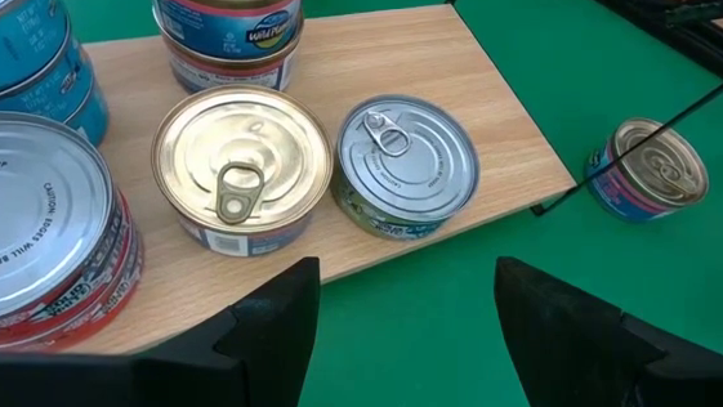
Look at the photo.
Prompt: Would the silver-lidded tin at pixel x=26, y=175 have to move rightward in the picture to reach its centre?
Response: yes

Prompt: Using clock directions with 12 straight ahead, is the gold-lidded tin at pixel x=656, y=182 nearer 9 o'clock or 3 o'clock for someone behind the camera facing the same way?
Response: 3 o'clock

